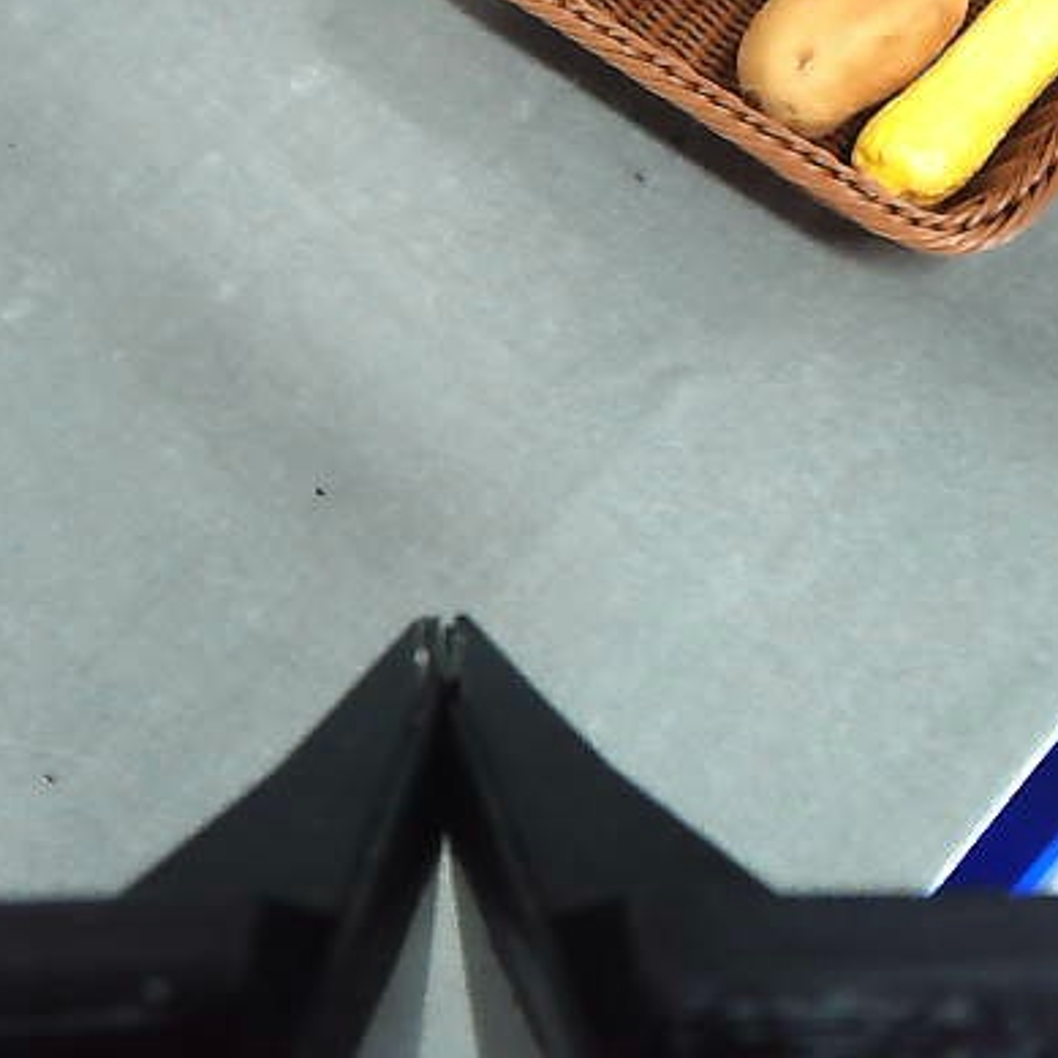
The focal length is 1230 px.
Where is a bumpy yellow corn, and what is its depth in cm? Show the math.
Position in the image: (939, 131)
Endpoints: (951, 46), (1018, 113)
Span in the image = √((1018 - 951)² + (113 - 46)²) = 95 px
Real span ≈ 3.6 cm
Distance = focal length × real span / span in the image = 1230 × 3.6 / 95 = 46.6 cm
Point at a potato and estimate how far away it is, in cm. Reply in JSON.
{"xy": [871, 12], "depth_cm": 47.0}
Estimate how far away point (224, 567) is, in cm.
48.6
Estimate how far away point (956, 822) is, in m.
0.414
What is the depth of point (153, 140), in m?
0.574
